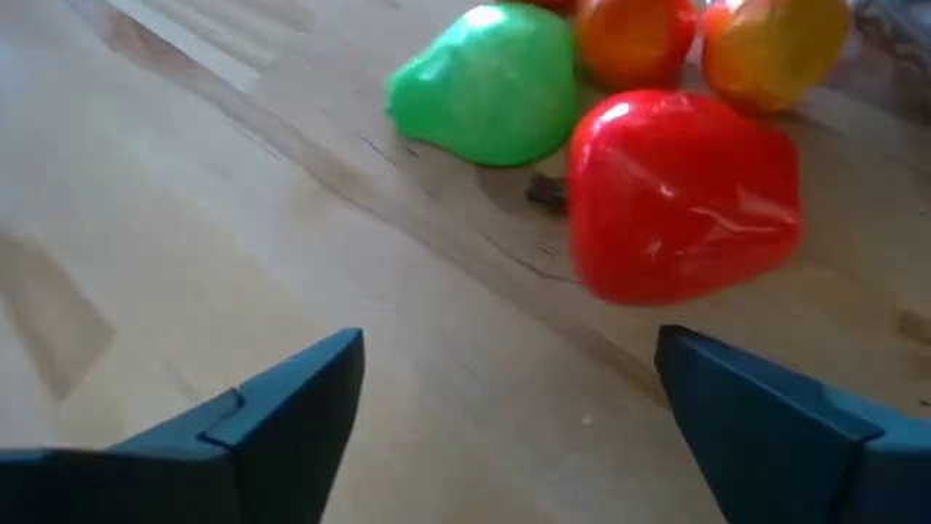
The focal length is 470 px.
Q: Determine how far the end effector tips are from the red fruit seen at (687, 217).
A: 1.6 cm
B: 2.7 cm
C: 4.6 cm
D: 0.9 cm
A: C
